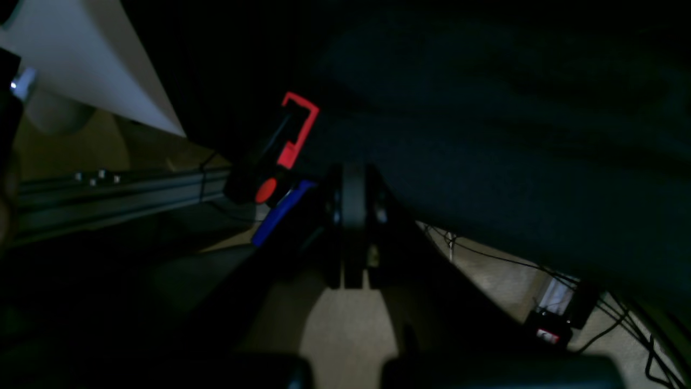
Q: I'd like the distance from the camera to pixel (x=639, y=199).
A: 16.4 cm
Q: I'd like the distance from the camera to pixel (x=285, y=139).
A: 21.8 cm
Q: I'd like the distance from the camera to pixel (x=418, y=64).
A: 19.7 cm
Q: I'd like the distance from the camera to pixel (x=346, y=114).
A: 22.3 cm
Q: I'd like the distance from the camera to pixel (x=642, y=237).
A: 16.7 cm
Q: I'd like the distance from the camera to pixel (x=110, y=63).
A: 31.9 cm
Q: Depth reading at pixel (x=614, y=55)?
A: 15.8 cm
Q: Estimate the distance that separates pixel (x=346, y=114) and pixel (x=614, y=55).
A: 16.2 cm
